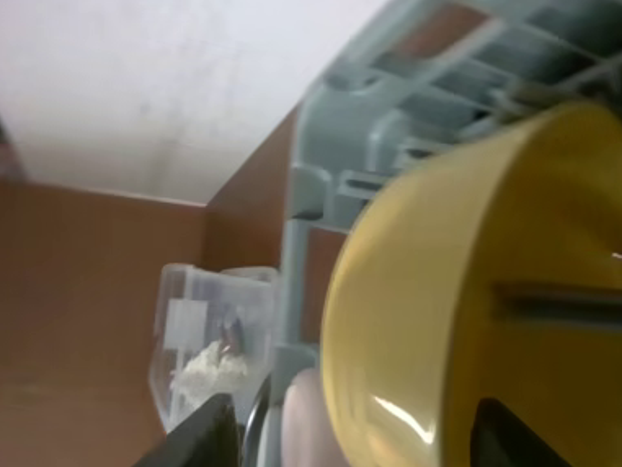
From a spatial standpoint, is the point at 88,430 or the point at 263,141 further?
the point at 88,430

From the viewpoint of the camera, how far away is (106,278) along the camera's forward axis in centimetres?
114.1

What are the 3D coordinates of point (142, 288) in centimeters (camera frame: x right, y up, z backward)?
(-35.9, -11.7, -116.4)

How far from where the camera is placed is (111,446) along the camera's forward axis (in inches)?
43.38

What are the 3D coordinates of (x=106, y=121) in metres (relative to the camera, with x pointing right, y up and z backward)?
(-0.282, 0.155, -0.751)

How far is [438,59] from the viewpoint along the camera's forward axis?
22.3cm

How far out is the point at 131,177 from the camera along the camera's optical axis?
3.269 ft

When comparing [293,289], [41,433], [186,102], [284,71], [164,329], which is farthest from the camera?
[41,433]

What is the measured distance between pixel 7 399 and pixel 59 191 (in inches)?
16.31

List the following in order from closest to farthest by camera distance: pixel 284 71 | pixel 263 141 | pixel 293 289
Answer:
pixel 293 289 → pixel 284 71 → pixel 263 141

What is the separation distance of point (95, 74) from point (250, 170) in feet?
0.864

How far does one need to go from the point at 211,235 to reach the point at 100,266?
0.836 ft

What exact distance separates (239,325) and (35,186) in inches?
27.38

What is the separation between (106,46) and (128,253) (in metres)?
0.676

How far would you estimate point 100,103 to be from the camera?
69.1 cm

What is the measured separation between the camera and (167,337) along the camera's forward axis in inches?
33.92

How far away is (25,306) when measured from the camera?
107.8 cm

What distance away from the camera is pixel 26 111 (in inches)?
29.28

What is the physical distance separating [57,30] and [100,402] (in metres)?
0.811

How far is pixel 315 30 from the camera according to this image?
1.591 feet

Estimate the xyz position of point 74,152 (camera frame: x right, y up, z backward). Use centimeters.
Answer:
(-38.8, 13.4, -89.5)

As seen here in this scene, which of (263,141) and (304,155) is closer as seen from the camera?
(304,155)

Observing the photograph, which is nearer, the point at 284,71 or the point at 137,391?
the point at 284,71
